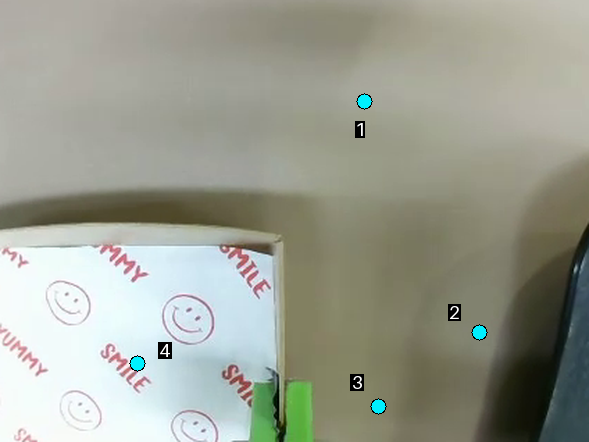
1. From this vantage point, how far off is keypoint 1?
The scene depth at keypoint 1 is 14.7 centimeters.
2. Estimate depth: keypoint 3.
Keypoint 3 has a depth from the camera of 16.3 centimeters.
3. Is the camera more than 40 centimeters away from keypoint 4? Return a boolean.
false
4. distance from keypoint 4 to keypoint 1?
The 3D distance between keypoint 4 and keypoint 1 comes to 10.9 centimeters.
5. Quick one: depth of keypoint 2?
The image puts keypoint 2 at a depth of 15.6 centimeters.
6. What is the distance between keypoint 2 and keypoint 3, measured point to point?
Taking depth into account, keypoint 2 and keypoint 3 are 4.3 centimeters apart.
